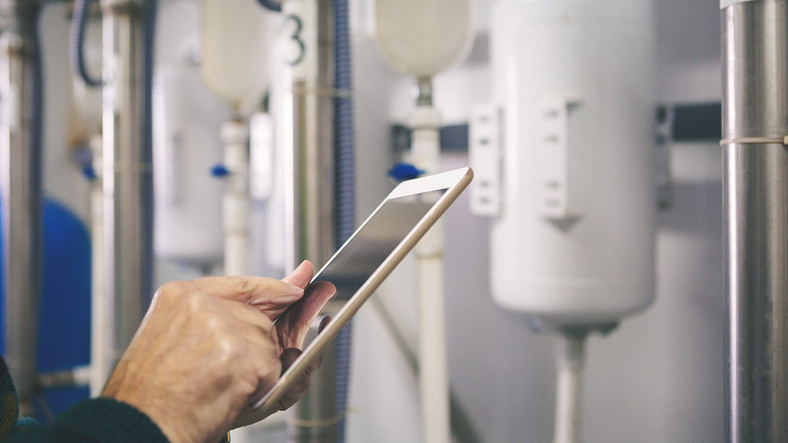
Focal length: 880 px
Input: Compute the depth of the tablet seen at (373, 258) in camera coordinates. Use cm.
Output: 57.6
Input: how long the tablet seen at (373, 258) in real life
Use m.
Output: 0.208
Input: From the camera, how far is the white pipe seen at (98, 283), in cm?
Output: 174.8
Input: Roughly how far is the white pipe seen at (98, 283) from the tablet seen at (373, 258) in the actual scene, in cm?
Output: 131.0
